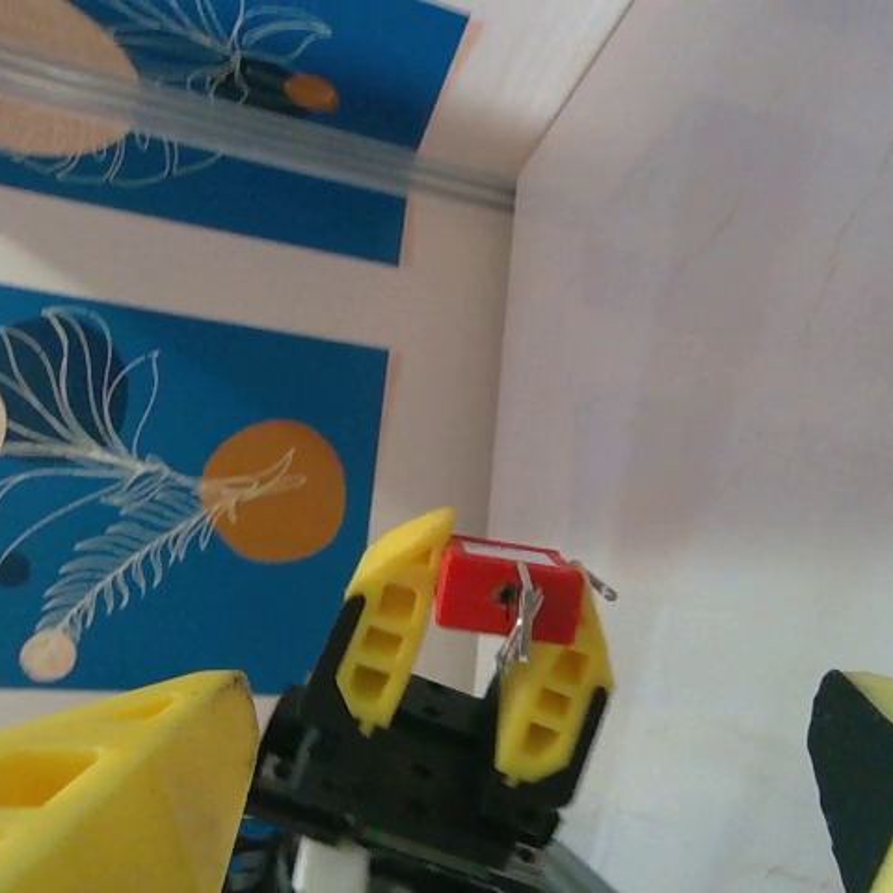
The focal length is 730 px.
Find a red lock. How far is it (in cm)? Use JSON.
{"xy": [479, 568], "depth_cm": 19.5}
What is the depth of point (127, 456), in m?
0.785
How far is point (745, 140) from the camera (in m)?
0.444
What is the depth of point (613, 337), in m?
0.591
